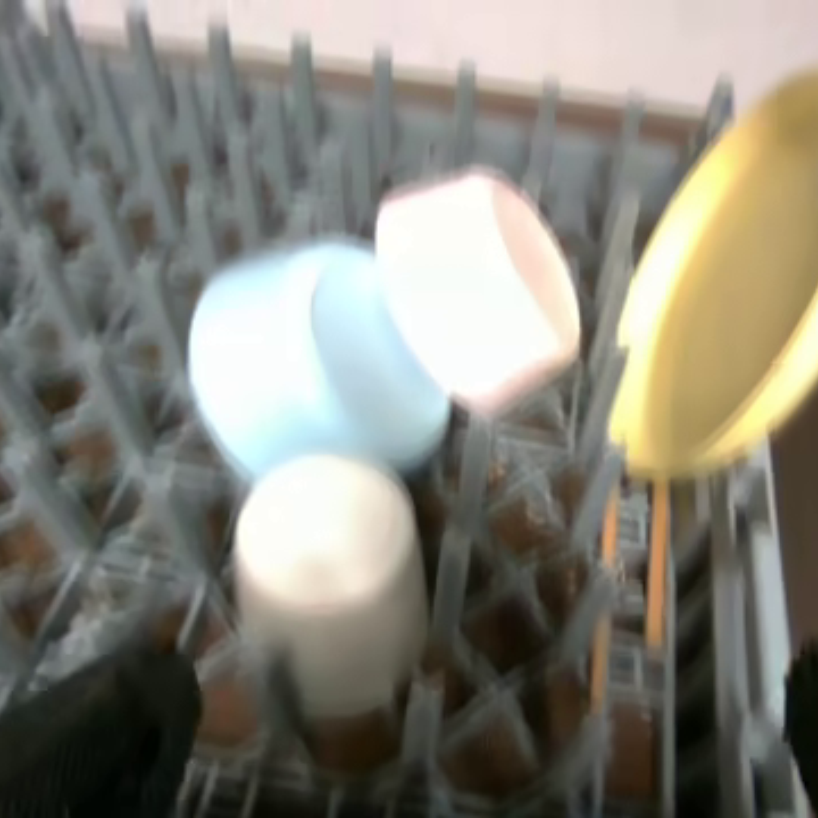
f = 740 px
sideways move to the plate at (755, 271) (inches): 4.8 right
